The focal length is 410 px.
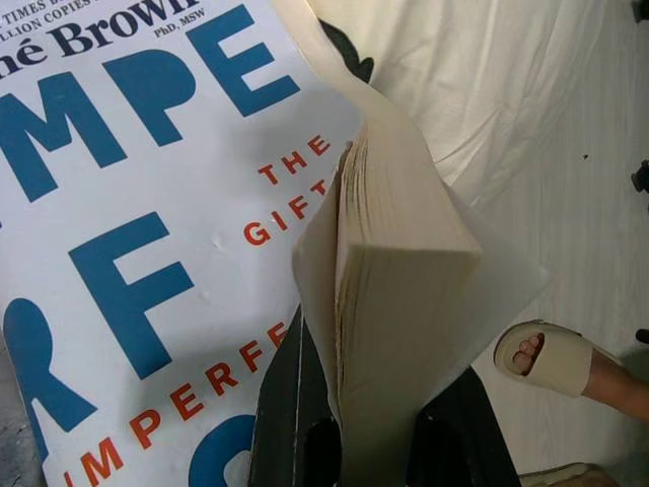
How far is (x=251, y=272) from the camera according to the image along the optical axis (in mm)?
114

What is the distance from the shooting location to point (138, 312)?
0.352 feet

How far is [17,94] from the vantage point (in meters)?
0.124

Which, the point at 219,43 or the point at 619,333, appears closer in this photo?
the point at 219,43

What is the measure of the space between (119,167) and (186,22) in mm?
58

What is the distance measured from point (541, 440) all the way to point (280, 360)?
31.88 inches

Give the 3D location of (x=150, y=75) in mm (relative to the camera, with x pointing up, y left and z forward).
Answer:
(53, 56, 132)

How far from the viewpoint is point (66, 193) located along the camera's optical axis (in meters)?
0.116

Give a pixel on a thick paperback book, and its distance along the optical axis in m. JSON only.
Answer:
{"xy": [153, 233], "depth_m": 0.116}

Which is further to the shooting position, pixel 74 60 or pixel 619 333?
pixel 619 333

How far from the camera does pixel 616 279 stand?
2.562 ft

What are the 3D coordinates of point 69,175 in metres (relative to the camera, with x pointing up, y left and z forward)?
(0.019, 0.074, 0.118)

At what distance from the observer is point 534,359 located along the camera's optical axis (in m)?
0.661

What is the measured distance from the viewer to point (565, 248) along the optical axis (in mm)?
763

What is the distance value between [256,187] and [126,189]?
0.123ft

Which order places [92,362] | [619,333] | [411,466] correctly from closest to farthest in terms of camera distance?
1. [411,466]
2. [92,362]
3. [619,333]

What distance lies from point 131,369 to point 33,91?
91mm

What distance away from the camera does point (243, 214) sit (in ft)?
0.394
